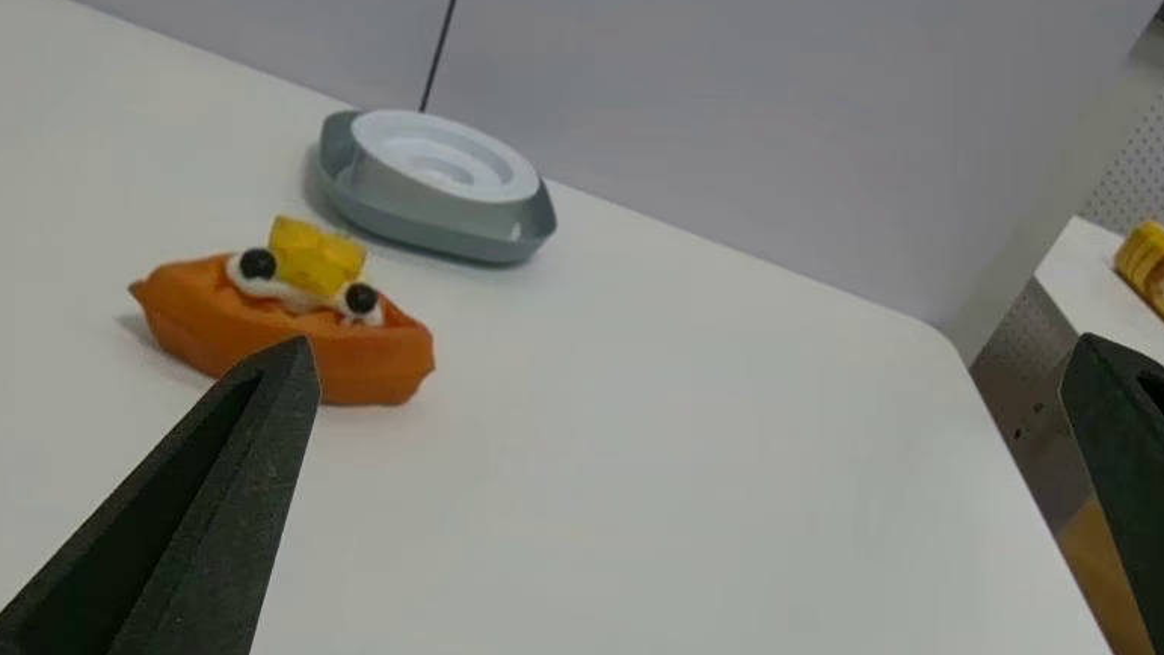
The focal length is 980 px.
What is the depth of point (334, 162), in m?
0.536
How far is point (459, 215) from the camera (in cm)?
50.9
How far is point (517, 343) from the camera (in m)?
0.479
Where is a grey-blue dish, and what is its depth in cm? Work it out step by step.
Position in the image: (526, 237)
Edges: (316, 158), (555, 212)
Apparent size = √((555 − 316)² + (212 − 158)²) = 245 px
Physical size ≈ 13.3 cm
Depth = focal length × physical size / apparent size = 980 × 13.3 / 245 = 53.2 cm
